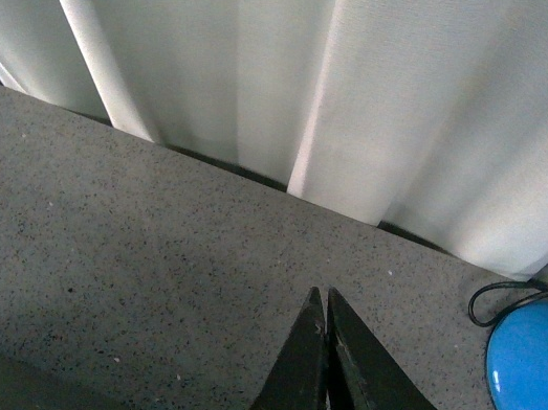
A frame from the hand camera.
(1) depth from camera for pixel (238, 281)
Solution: 35.4 centimeters
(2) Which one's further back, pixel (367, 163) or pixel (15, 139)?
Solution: pixel (15, 139)
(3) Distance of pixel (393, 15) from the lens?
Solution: 21.2 centimeters
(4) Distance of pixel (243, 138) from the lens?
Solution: 43.1 centimeters
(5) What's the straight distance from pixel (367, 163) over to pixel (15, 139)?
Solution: 34.2 centimeters
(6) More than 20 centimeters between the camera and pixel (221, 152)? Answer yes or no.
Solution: yes
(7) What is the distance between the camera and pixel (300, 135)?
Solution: 36.2 centimeters
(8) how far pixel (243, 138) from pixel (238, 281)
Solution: 15.4 centimeters
